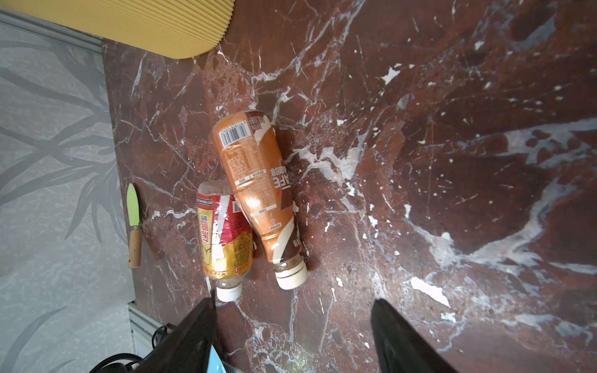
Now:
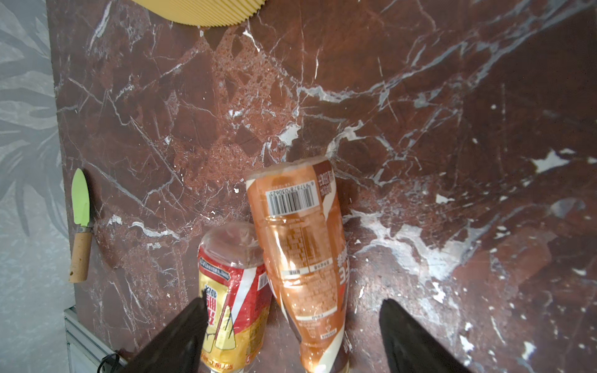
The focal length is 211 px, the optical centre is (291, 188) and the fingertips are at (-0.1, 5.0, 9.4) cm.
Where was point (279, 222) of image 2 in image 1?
[228, 150]
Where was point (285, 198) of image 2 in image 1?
[229, 134]
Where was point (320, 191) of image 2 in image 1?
[251, 127]
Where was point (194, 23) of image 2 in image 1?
[190, 55]
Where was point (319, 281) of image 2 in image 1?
[258, 184]
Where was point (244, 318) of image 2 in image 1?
[227, 233]
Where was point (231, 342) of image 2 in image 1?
[221, 252]
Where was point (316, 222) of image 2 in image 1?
[250, 146]
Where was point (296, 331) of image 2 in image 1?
[255, 229]
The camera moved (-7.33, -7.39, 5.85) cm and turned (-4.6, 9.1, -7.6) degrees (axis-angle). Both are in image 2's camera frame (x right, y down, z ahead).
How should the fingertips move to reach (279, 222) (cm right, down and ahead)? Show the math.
Match in image 1: (228, 150)
Lens distortion: small
With the camera's turn undone = (228, 150) rotated by (4.6, -9.1, 7.6) degrees = (195, 118)
Shift in y = 118 − 222 = -104 px
Pixels from centre = 118 − 188 = -70 px
Depth = (focal length × move down − pixels from centre × move ahead) / shift = (211 × (-7.39) − (-70) × 5.85) / (-104) = (-1559.29 − (-409.5)) / (-104) = -1149.79 / (-104) = 11.1 cm
Right of the camera = (x − centre x) × depth / focal length = (279 − 291) × 11.1 / 211 = -0.6 cm
Down from the camera = (y − centre y) × depth / focal length = (222 − 188) × 11.1 / 211 = 1.8 cm
From the fingertips = (right, down, depth) − fingertips = (-0.6, 1.8, 11.1) − (-0.1, 5.0, 9.4) = (-0.5, -3.2, 1.7) cm
If I closed now, would that point be between the fingertips? no
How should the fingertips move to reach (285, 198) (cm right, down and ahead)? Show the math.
Match in image 1: (229, 134)
Lens distortion: small
With the camera's turn undone = (229, 134) rotated by (4.6, -9.1, 7.6) degrees = (198, 101)
Shift in y = 101 − 198 = -97 px
Pixels from centre = 101 − 188 = -87 px
Depth = (focal length × move down − pixels from centre × move ahead) / shift = (211 × (-7.39) − (-87) × 5.85) / (-97) = (-1559.29 − (-508.95)) / (-97) = -1050.34 / (-97) = 10.8 cm
Right of the camera = (x − centre x) × depth / focal length = (285 − 291) × 10.8 / 211 = -0.3 cm
Down from the camera = (y − centre y) × depth / focal length = (198 − 188) × 10.8 / 211 = 0.5 cm
From the fingertips = (right, down, depth) − fingertips = (-0.3, 0.5, 10.8) − (-0.1, 5.0, 9.4) = (-0.2, -4.5, 1.4) cm
If I closed now, would that point be between the fingertips? no
